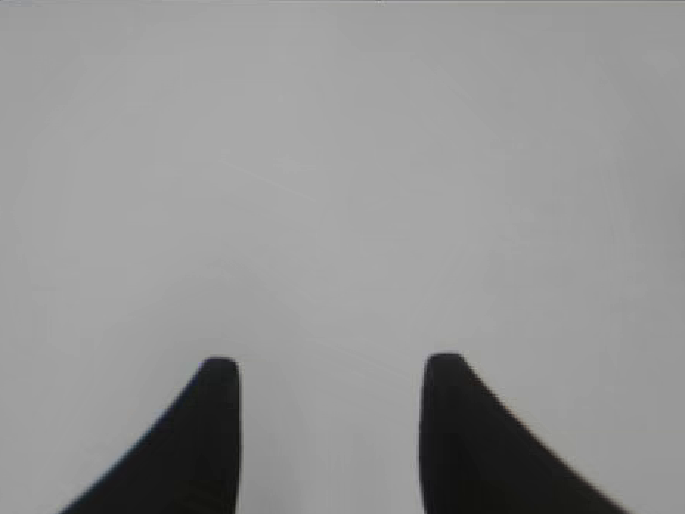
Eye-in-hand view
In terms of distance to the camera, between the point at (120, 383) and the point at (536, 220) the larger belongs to the point at (536, 220).
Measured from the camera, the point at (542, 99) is 607 mm away.
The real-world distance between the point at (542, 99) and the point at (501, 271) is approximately 200 mm.
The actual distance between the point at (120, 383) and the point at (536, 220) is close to 294 mm.
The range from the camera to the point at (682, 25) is 691 mm.
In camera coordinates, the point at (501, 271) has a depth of 480 mm.
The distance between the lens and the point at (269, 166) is 541 mm.
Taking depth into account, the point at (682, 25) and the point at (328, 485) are 563 mm apart.
